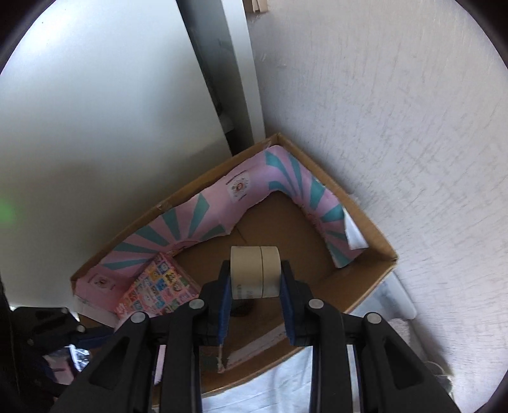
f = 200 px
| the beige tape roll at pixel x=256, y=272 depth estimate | 0.105m |
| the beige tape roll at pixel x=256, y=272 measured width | 0.029m |
